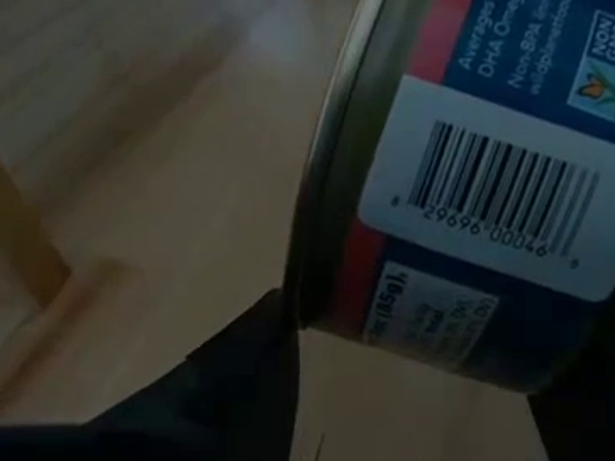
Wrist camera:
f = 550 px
point (166, 122) depth (from camera) - 0.296m
measured depth of the blue tin at (515, 136) - 0.062m
range to point (497, 44) - 0.062m
point (34, 304) observed depth - 0.217m
point (166, 122) ↔ the blue tin at (515, 136) distance - 0.257m
depth to point (24, 356) - 0.203m
